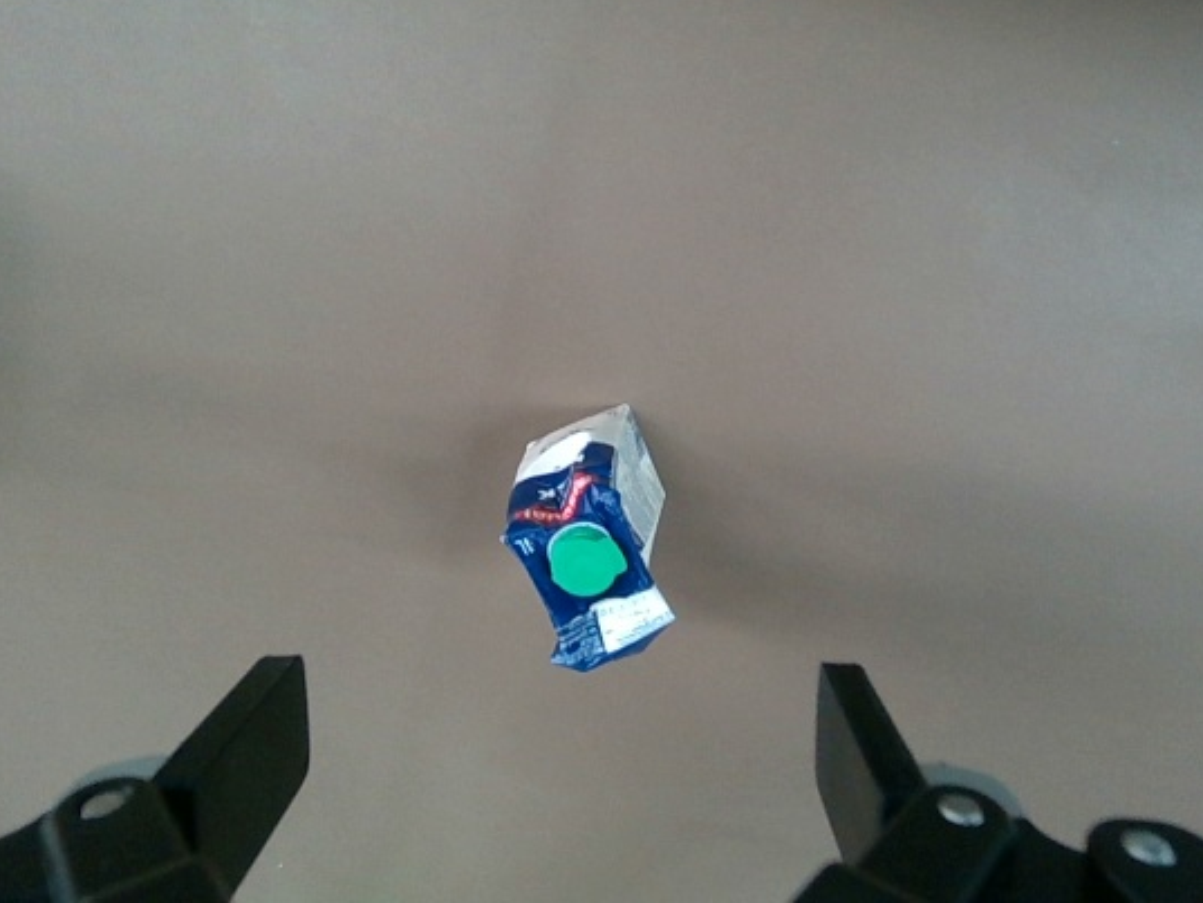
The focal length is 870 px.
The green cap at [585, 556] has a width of 3.3 cm.
